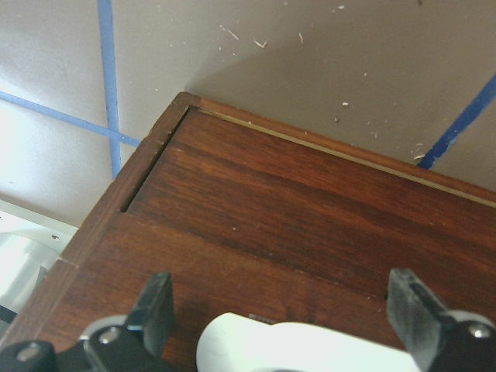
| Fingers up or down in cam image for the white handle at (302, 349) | Down |
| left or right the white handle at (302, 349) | Right |
